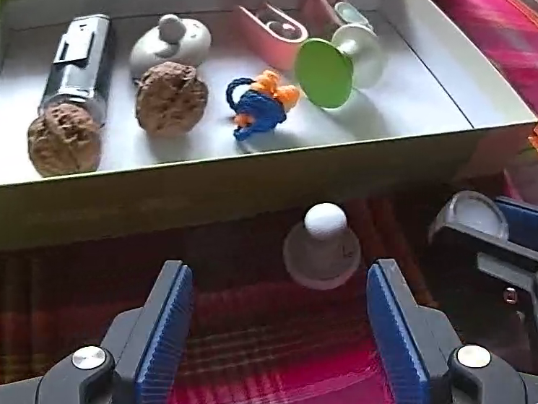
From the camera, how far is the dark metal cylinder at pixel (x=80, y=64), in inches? 6.7 in
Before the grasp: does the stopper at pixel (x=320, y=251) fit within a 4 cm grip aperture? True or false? true
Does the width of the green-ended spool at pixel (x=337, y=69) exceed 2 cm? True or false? true
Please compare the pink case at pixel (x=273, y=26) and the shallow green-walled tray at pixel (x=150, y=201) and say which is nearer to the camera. the shallow green-walled tray
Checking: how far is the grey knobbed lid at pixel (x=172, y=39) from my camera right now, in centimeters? 19.1 cm
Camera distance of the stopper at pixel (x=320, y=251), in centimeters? 13.9 cm
